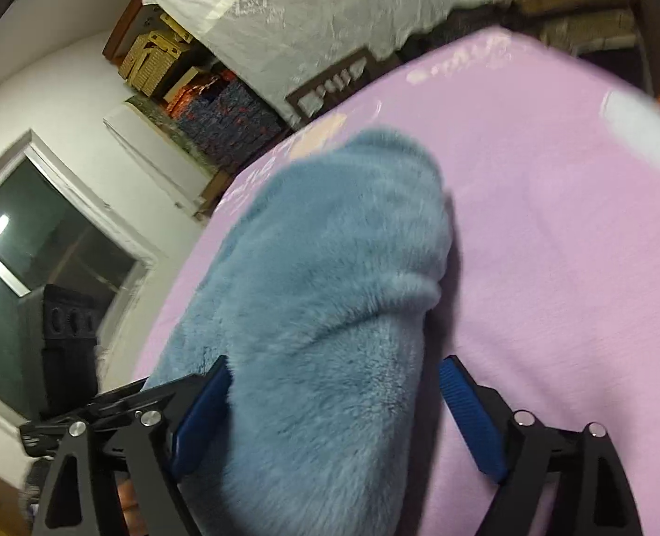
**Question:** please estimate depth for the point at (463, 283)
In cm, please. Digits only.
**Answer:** 16.0

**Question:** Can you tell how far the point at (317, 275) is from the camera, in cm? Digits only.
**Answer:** 11.4

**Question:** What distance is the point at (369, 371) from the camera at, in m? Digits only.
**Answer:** 0.090

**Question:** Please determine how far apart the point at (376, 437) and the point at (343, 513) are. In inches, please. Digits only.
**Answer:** 1.1

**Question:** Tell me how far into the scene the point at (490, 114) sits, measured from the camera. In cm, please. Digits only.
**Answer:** 24.9

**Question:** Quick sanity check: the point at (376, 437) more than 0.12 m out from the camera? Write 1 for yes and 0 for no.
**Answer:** 0

